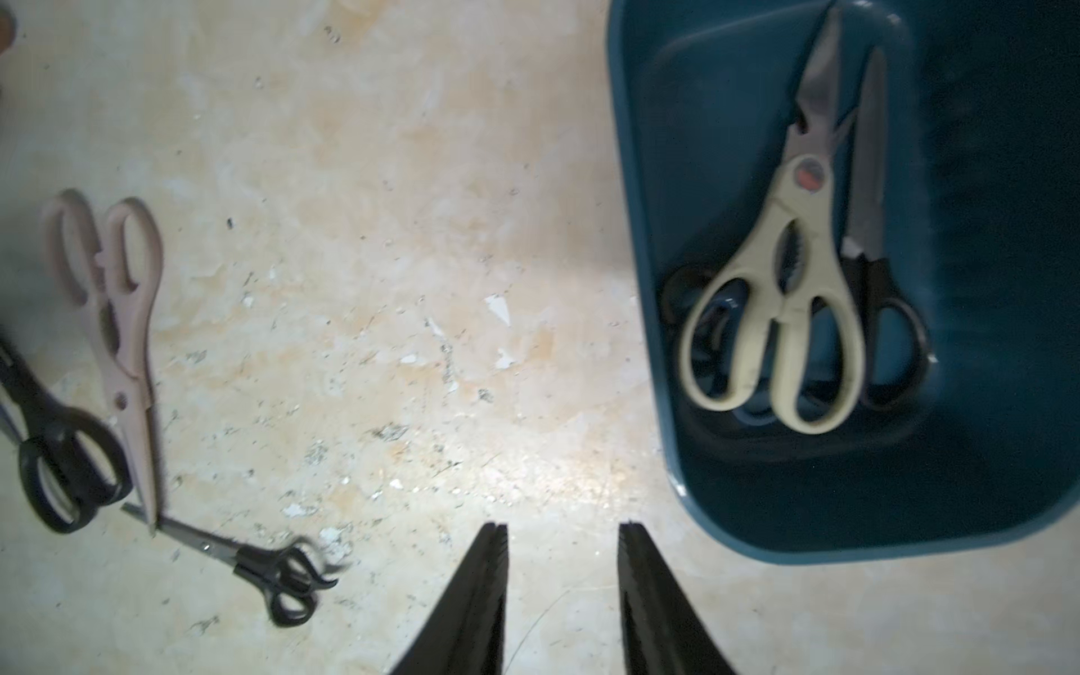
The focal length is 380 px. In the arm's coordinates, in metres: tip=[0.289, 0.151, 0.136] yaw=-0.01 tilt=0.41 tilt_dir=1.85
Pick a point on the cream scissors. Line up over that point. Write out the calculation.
Cream scissors: at (114, 303)
Spot straight below the gripper: (583, 406)
Gap right in the image ≈ -0.301 m
Gap up in the image ≈ 0.054 m
Image right, in the arm's axes = (cos(yaw), sin(yaw)) = (cos(-0.01), sin(-0.01)) = (1.000, -0.010)
Image up, in the arm's axes = (-sin(yaw), cos(yaw)) = (0.010, 1.000)
Move = gap right × image right + gap up × image up = -0.301 × (1.000, -0.010) + 0.054 × (0.010, 1.000) = (-0.300, 0.057) m
Goal = tip + move = (0.289, 0.151) + (-0.300, 0.057) = (-0.011, 0.208) m
Length of the move = √((-0.300)² + 0.057²) = 0.305 m
Already lined up (within 0.02 m)? 0.305 ≥ 0.02, so no
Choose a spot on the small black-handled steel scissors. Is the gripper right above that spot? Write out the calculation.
Small black-handled steel scissors: at (279, 570)
Spot straight below the gripper: (583, 406)
Gap right in the image ≈ -0.198 m
Gap up in the image ≈ -0.109 m
Image right, in the arm's axes = (cos(yaw), sin(yaw)) = (cos(-0.01), sin(-0.01)) = (1.000, -0.010)
Image up, in the arm's axes = (-sin(yaw), cos(yaw)) = (0.010, 1.000)
Move = gap right × image right + gap up × image up = -0.198 × (1.000, -0.010) + (-0.109) × (0.010, 1.000) = (-0.199, -0.107) m
Goal = tip + move = (0.289, 0.151) + (-0.199, -0.107) = (0.090, 0.044) m
Length of the move = √((-0.199)² + (-0.107)²) = 0.226 m
Lined up (within 0.02 m)? 0.226 ≥ 0.02, so no
